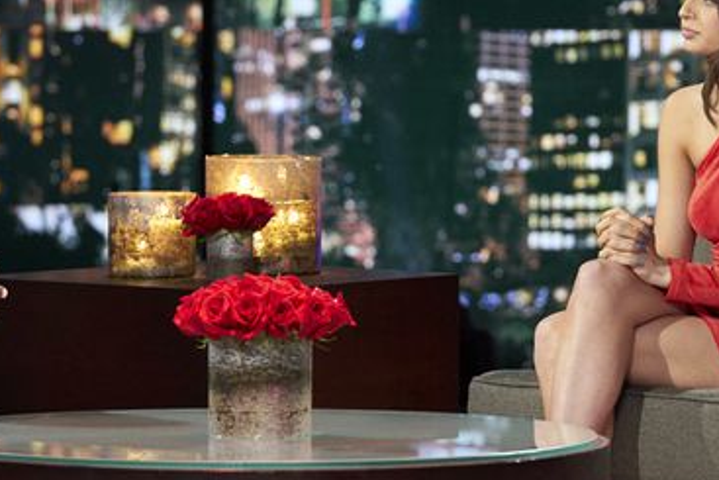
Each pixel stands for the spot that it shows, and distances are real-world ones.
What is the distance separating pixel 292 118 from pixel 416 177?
36cm

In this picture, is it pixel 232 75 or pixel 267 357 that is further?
pixel 232 75

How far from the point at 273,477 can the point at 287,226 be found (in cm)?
305

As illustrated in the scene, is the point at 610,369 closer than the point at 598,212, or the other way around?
the point at 610,369

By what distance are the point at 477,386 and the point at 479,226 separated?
414cm

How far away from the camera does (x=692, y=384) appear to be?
29.7ft

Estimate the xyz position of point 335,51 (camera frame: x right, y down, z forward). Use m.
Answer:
(-0.06, -0.47, 13.34)

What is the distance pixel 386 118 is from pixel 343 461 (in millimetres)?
6542

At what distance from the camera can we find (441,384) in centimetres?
1003

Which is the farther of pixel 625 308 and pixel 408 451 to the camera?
pixel 625 308

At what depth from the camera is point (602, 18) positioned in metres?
13.3

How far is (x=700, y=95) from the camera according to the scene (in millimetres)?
9544

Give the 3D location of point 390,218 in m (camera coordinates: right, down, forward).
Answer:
(0.08, -0.05, 13.48)

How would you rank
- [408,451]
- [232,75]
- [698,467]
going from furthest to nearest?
[232,75] > [698,467] > [408,451]

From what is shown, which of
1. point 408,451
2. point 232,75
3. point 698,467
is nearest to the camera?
point 408,451

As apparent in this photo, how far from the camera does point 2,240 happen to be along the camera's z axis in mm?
13413

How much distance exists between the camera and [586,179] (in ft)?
44.2

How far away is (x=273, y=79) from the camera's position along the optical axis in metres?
13.3

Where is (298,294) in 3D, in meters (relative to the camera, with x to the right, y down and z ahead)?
(-0.08, 0.08, 7.38)

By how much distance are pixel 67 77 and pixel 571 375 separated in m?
4.70

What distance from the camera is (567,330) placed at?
29.4ft

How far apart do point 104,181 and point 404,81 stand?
0.80m

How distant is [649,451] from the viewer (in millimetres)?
8869
